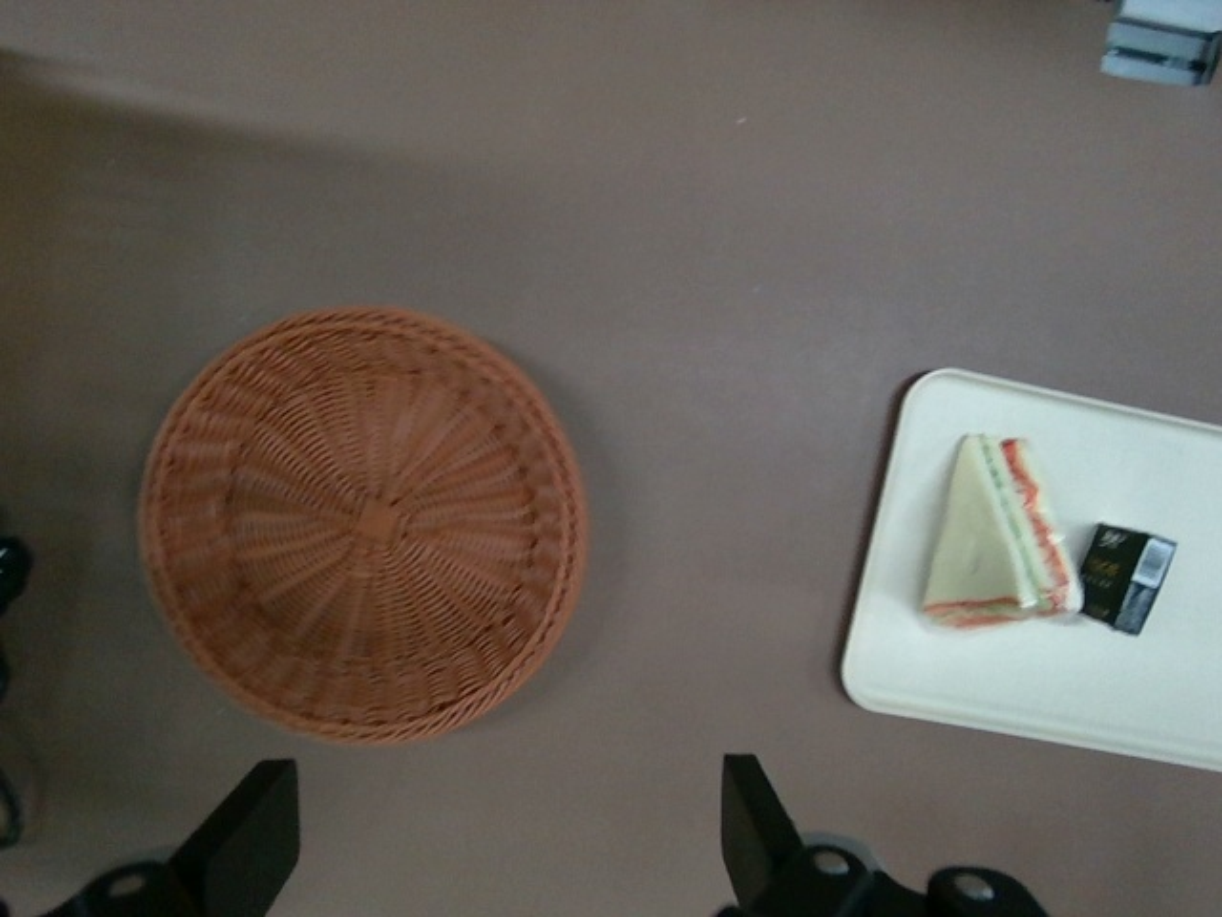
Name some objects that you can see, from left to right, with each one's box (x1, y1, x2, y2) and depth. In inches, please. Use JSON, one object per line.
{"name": "brown wicker basket", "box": [139, 308, 586, 743], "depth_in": 20.8}
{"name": "white rectangular tray", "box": [842, 369, 1222, 770], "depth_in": 23.2}
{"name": "sandwich wedge", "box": [924, 434, 1083, 627], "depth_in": 19.5}
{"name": "small black box", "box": [1081, 523, 1176, 634], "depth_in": 20.9}

